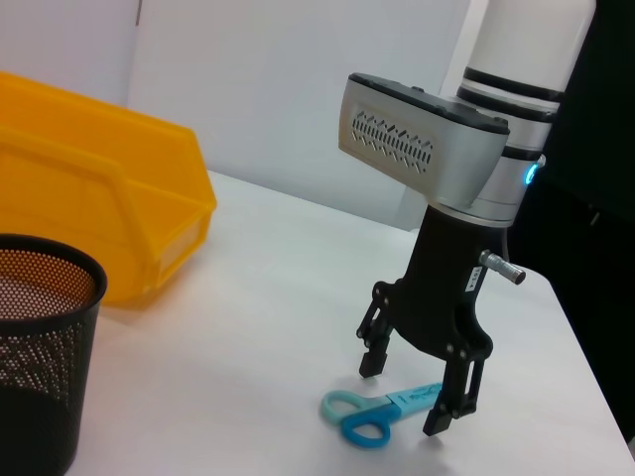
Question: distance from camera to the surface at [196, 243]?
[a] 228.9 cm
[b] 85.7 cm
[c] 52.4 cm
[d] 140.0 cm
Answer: c

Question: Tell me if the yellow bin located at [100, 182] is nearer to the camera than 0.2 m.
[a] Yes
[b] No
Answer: b

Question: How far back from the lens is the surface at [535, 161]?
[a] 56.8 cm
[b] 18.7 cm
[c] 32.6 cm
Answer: c

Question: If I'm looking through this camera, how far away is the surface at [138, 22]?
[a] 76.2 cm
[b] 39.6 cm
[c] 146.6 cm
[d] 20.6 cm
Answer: a

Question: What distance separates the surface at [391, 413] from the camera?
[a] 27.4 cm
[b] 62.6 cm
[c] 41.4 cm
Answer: c

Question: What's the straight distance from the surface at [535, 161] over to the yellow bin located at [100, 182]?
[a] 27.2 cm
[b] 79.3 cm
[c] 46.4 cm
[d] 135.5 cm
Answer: a

